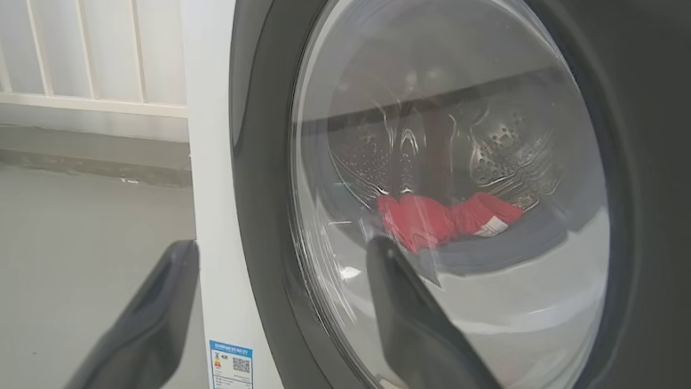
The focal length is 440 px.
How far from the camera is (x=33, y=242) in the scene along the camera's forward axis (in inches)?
38.64

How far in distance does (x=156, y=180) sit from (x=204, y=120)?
2.935ft

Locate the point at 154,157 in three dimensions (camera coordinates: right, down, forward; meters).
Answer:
(-0.571, -0.109, 1.230)

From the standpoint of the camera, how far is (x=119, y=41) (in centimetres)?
110.5

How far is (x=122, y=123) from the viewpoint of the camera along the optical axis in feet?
4.16

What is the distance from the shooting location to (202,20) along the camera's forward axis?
41.2cm

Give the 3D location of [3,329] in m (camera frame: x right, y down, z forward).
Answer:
(-0.646, 0.259, 0.733)

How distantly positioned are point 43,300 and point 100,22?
29.34 inches

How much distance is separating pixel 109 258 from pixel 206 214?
23.47 inches

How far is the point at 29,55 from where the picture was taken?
3.698 feet

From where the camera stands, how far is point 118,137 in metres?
1.30

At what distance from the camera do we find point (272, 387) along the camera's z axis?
2.091 ft

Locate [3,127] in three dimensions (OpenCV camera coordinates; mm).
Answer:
(-1153, -225, 1292)

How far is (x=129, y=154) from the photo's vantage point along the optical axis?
123.4cm

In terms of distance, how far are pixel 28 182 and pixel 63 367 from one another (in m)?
0.82

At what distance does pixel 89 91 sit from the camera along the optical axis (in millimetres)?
1178
